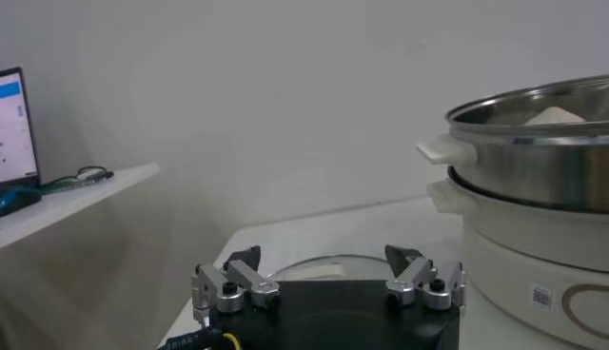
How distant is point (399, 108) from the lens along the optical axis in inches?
26.16

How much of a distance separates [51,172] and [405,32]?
896 mm

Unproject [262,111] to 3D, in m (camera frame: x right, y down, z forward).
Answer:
(-0.100, -0.146, 0.691)

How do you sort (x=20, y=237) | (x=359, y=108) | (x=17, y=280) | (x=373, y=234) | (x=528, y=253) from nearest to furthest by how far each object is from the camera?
(x=528, y=253), (x=20, y=237), (x=373, y=234), (x=359, y=108), (x=17, y=280)

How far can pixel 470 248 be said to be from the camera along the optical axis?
0.381 metres

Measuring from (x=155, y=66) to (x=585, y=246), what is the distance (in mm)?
771

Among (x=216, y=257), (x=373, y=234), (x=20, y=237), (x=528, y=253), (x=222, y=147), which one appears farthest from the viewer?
(x=216, y=257)

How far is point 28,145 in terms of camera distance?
658 millimetres

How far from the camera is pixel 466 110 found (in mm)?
426

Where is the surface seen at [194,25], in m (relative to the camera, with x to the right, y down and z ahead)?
(-0.238, -0.321, 0.653)

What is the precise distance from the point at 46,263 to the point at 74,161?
327 mm

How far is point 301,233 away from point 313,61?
1.189 feet

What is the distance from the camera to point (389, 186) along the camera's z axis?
0.715 m

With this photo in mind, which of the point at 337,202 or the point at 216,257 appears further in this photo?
the point at 216,257

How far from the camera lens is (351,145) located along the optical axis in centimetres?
69.5

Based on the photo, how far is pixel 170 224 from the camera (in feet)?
2.586

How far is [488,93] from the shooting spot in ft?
2.100

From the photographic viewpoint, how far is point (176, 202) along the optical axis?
76.9 cm

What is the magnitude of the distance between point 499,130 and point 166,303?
0.895m

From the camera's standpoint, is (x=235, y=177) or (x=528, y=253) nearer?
(x=528, y=253)

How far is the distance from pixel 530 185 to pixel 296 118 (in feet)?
1.614

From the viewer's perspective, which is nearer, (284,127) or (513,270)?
(513,270)

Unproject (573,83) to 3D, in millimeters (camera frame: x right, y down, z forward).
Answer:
(370, -132, 430)
